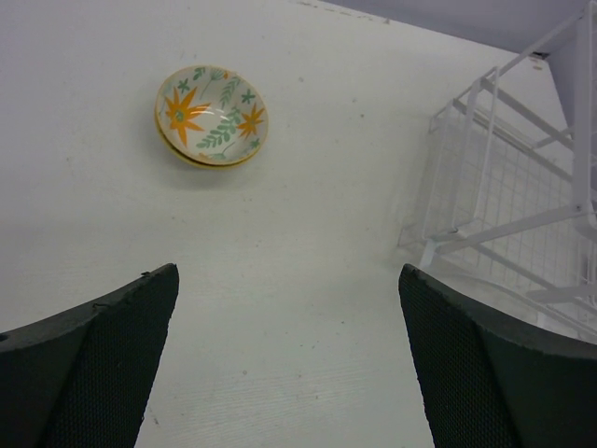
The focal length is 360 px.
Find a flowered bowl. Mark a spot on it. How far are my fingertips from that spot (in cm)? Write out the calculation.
Where the fingertips would meet: at (284, 287), depth ≈ 14.8 cm
Flowered bowl: at (210, 112), depth ≈ 44.2 cm
Ahead = object depth - fingertip depth = 44.2 - 14.8 = 29.4 cm
Right of the fingertips ≈ -10.7 cm
Down from the fingertips ≈ -16.4 cm
Straight-line distance = sqrt(ahead^2 + right^2 + down^2) = sqrt(29.4^2 + (-10.7)^2 + (-16.4)^2) = 35.3 cm
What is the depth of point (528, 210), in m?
0.657
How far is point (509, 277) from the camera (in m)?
0.593
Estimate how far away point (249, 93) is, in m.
0.425
